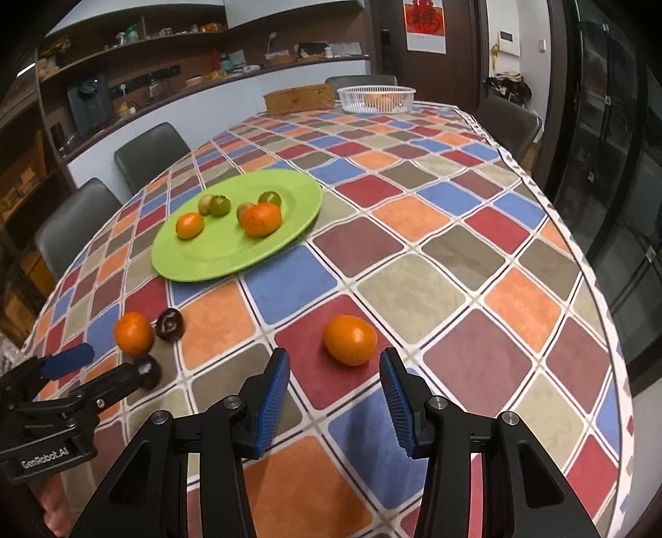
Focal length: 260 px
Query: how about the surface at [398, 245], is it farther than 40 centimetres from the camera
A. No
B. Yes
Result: A
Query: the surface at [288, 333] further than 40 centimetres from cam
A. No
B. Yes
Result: A
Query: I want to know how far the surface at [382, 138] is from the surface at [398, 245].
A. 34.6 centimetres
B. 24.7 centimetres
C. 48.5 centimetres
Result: A
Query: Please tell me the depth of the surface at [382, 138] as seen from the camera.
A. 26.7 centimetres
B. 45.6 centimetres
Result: B
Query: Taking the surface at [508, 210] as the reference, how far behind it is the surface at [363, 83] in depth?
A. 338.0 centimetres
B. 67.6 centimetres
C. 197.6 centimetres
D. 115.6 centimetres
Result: B
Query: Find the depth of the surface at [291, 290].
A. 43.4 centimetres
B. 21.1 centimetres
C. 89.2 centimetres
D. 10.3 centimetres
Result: B
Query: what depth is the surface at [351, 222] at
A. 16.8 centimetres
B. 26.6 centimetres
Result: B
